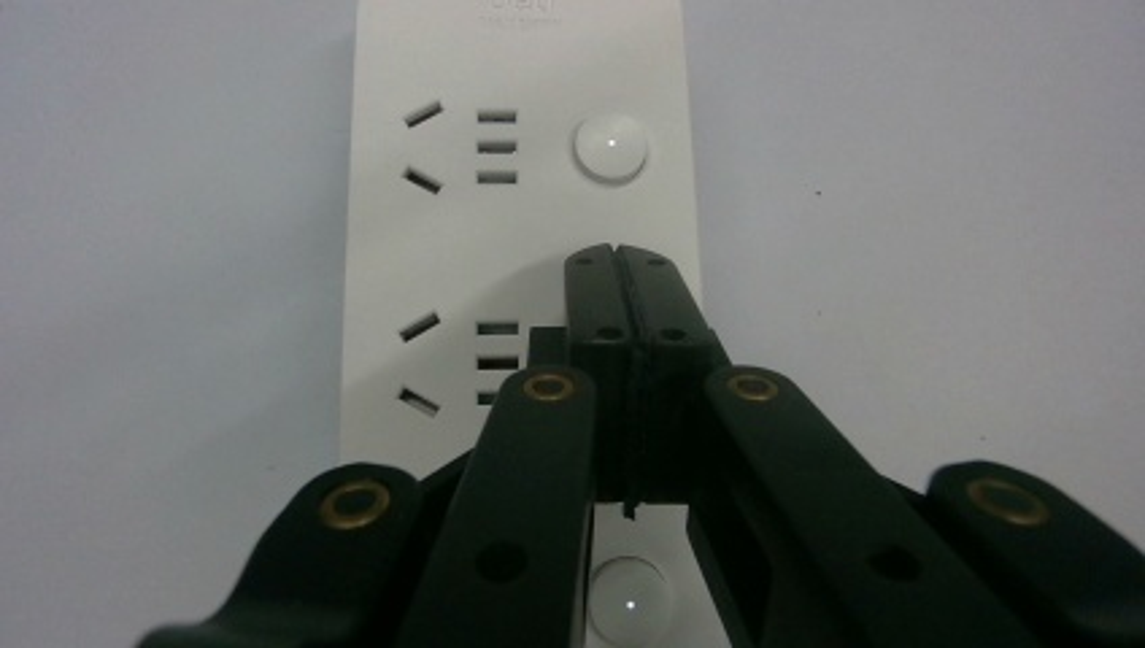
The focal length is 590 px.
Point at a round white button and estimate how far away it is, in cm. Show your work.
Location: (611, 147)
Edges: (576, 148), (646, 148)
Size in the image = 646 − 576 = 70 px
Physical size ≈ 1.4 cm
Distance from the camera = focal length × physical size / size in the image = 590 × 1.4 / 70 = 11.8 cm
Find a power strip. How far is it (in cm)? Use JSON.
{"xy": [522, 203], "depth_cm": 11.3}
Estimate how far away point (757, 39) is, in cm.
16.2
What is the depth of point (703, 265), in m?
0.15
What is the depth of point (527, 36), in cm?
11.9
